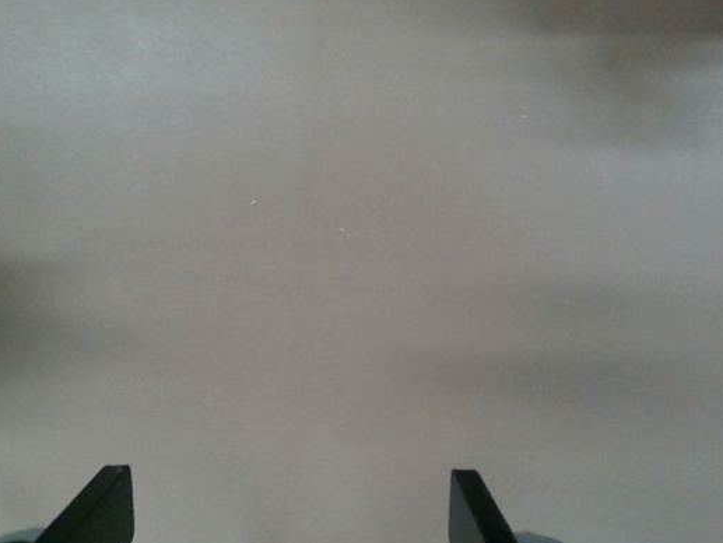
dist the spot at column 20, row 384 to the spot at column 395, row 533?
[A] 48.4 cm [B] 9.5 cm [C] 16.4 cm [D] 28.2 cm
A
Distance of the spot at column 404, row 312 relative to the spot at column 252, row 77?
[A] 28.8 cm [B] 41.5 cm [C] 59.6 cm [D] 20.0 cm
A
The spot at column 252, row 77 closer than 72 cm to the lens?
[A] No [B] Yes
B
